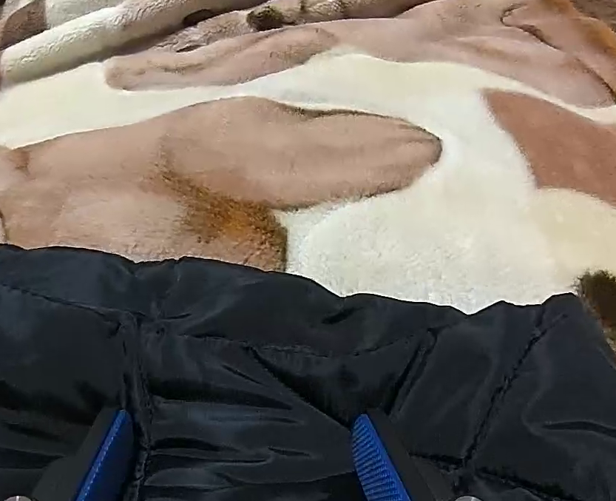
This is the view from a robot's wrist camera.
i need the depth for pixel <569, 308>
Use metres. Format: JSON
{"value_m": 0.138}
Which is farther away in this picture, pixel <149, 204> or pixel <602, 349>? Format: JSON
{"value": "pixel <149, 204>"}
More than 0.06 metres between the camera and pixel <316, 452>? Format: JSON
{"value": true}
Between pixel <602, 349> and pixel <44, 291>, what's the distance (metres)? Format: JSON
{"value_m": 0.184}
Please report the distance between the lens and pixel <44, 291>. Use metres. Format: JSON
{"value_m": 0.131}
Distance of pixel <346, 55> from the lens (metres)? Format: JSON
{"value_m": 0.327}
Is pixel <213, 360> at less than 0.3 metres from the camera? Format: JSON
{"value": true}
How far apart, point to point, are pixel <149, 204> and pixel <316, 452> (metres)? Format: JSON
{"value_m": 0.148}
